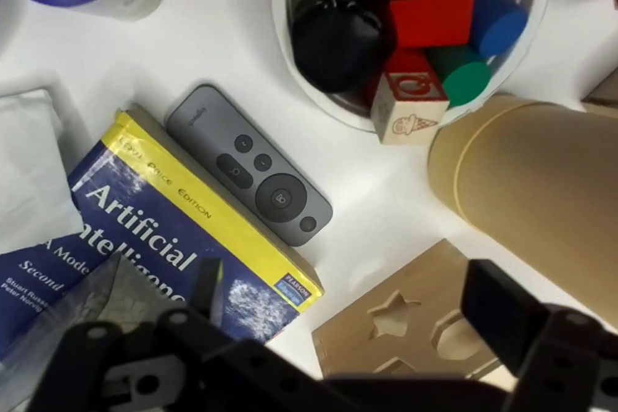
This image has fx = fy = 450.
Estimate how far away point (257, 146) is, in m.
0.324
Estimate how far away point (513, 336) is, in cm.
12.9
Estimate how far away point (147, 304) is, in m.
0.290
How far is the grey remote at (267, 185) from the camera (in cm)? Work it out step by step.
Physical span: about 13.9 cm
Endpoints: (183, 101), (315, 233)
Span in pixels = sqrt((315 - 183)^2 + (233 - 101)^2) = 187 px
Depth = focal length * physical span / span in pixels = 450 * 13.9 / 187 = 33.4 cm
